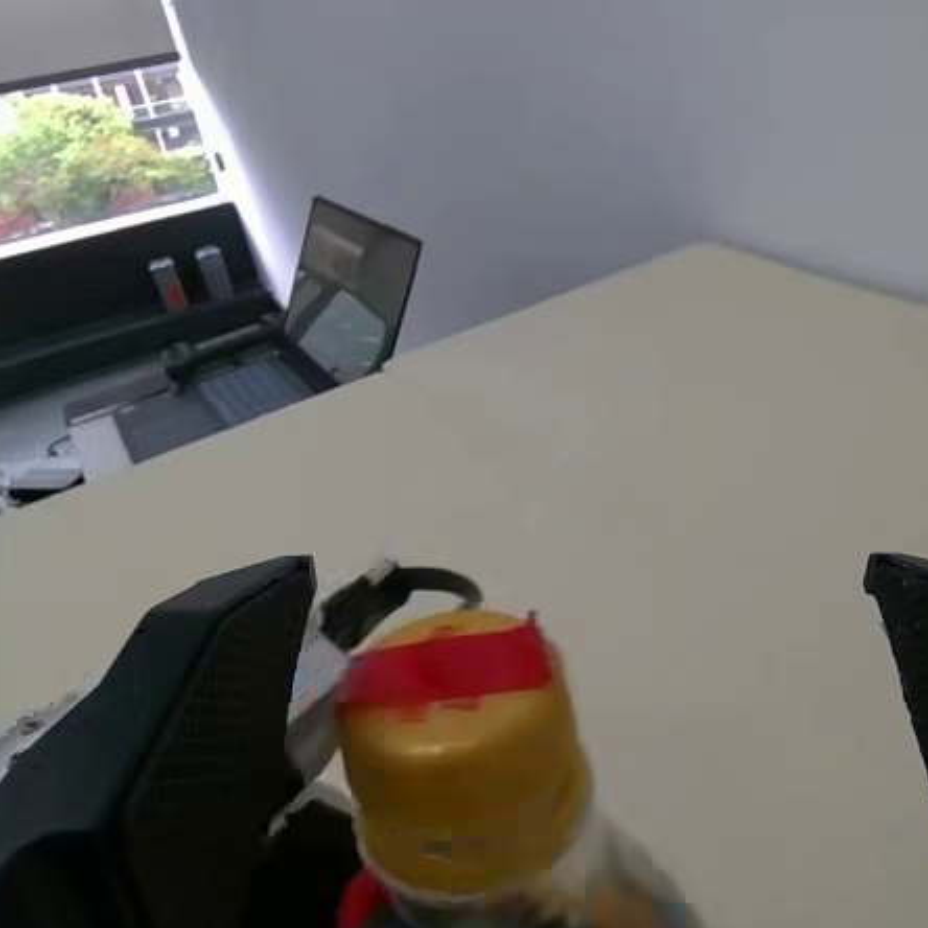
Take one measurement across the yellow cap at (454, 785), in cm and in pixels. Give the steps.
Physical span: about 2.7 cm
Edge pixels: (360, 816), (579, 746)
Span in the image = sqrt((579 - 360)^2 + (816 - 746)^2) = 230 px
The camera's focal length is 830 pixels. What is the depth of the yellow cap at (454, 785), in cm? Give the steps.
Distance from the camera = focal length * physical span / span in the image = 830 * 2.7 / 230 = 9.7 cm
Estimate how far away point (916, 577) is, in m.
0.094
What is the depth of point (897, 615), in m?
0.098
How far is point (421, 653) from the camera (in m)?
0.100
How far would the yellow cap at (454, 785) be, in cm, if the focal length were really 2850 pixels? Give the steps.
Distance from the camera = focal length * physical span / span in the image = 2850 * 2.7 / 230 = 33.5 cm
